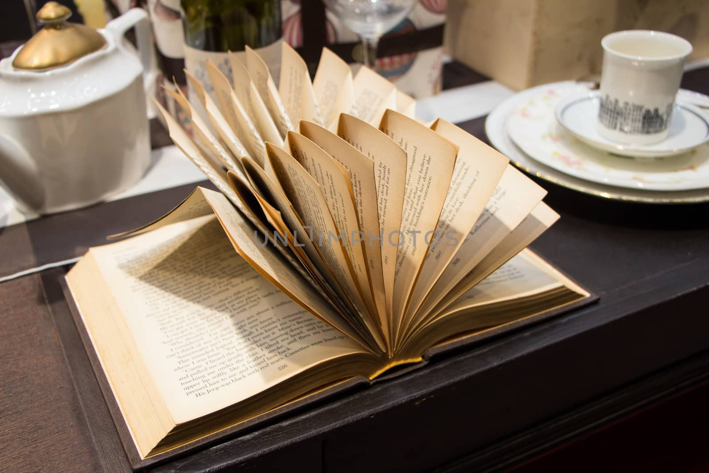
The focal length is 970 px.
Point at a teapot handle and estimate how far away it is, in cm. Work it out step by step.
Location: (140, 35)
Edges: (126, 12), (148, 82)
Size in pixels = sqrt((148 - 126)^2 + (82 - 12)^2) = 73 px
True size ≈ 5.7 cm
Distance from the camera = focal length * true size / size in pixels = 970 * 5.7 / 73 = 75.7 cm
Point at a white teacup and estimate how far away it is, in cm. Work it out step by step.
Location: (640, 85)
Edges: (626, 142), (653, 31)
Size in pixels = sqrt((653 - 626)^2 + (142 - 31)^2) = 114 px
True size ≈ 8.2 cm
Distance from the camera = focal length * true size / size in pixels = 970 * 8.2 / 114 = 69.8 cm
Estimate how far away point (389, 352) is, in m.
0.551
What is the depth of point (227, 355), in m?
0.548
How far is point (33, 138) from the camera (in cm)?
65.8
